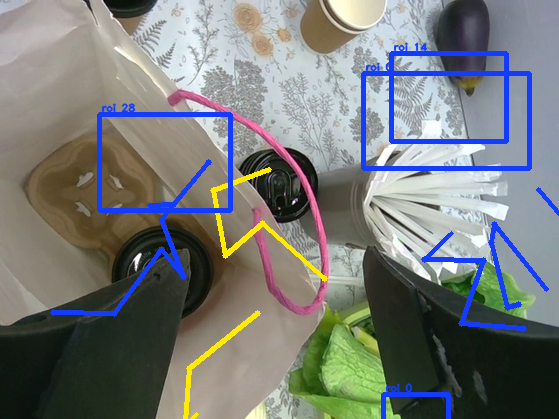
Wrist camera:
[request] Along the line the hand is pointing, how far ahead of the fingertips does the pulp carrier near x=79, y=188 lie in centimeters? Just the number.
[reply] 17.6
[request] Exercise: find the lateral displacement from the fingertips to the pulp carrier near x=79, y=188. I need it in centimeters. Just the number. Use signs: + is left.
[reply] +21.7
